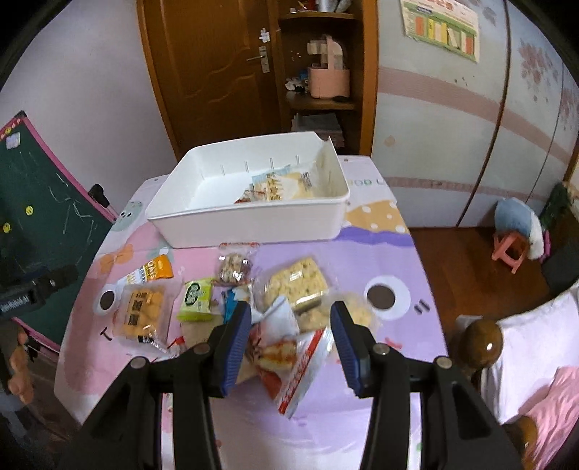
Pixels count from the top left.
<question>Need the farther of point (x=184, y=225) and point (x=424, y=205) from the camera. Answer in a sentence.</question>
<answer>That would be point (x=424, y=205).</answer>
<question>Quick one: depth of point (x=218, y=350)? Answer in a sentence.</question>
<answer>Point (x=218, y=350) sits about 3.0 inches away.</answer>
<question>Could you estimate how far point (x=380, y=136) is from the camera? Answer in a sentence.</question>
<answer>The depth is 31.7 inches.</answer>
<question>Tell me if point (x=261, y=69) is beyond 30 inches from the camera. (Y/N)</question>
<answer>Y</answer>
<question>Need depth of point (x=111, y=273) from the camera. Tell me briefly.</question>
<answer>Roughly 13.3 inches.</answer>
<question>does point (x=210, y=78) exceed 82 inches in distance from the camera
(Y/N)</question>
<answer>N</answer>
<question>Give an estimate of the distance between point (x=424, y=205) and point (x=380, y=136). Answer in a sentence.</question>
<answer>They're about 20.9 inches apart.</answer>
